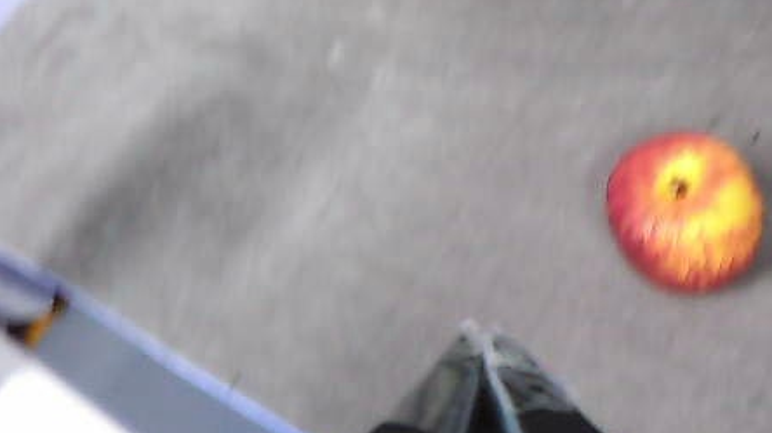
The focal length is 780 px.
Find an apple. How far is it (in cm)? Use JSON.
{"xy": [684, 206], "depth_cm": 34.8}
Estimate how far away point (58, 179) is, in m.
0.638
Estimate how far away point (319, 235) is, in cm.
50.3
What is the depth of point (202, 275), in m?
0.522
